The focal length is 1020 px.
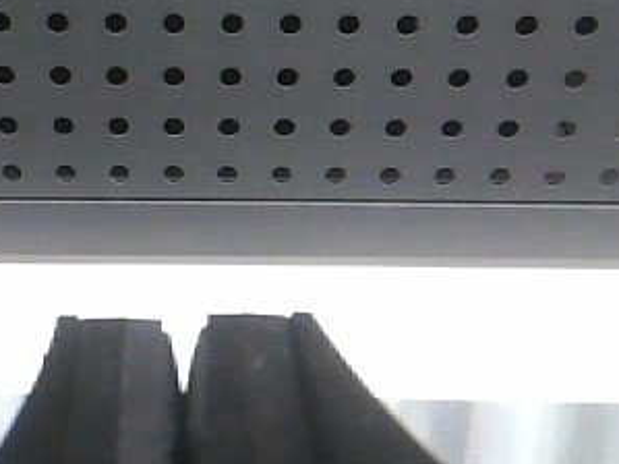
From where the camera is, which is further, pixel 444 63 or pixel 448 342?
pixel 448 342

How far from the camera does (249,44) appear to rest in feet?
0.91

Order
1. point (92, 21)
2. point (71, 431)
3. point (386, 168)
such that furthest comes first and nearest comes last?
point (386, 168) → point (92, 21) → point (71, 431)

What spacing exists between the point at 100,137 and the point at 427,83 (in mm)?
94

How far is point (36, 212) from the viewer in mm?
302

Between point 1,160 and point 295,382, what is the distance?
20.9 centimetres

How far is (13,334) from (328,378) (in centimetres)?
21.7

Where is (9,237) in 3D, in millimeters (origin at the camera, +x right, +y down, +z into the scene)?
(-91, 2, 306)

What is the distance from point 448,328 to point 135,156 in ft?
0.34

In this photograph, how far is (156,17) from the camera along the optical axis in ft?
0.89

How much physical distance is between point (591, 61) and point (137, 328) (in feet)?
0.69

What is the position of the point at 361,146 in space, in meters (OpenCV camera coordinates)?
(0.015, -0.025, 0.299)

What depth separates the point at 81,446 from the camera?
9.1cm

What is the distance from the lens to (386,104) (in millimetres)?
293

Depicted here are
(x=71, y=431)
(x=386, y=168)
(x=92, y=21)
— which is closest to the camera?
(x=71, y=431)

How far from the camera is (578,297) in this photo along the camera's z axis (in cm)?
32.1

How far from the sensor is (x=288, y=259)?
319mm

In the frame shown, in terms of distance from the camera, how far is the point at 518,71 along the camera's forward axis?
291mm

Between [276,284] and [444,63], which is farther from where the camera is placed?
[276,284]

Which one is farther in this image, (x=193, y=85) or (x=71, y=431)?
(x=193, y=85)

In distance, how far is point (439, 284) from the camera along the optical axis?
319 mm

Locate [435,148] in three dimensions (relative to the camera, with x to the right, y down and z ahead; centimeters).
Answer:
(3.6, -2.4, 30.2)

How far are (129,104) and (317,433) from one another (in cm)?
20.5
